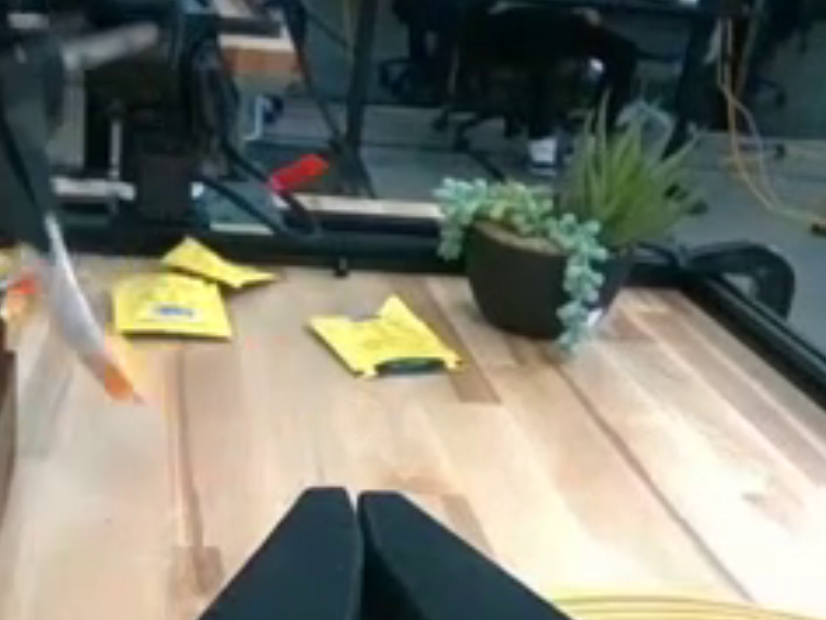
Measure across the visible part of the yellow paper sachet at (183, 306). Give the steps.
Real span ≈ 6.2 cm
Endpoints: (113, 306), (222, 306)
Span in the image = 222 − 113 = 109 px
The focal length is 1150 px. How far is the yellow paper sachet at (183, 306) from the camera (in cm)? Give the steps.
Depth = focal length × real span / span in the image = 1150 × 6.2 / 109 = 65.4 cm
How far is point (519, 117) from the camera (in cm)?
452.9
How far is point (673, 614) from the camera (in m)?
0.423
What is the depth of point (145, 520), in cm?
45.7
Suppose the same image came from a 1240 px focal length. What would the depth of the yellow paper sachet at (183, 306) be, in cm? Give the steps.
Depth = focal length × real span / span in the image = 1240 × 6.2 / 109 = 70.5 cm
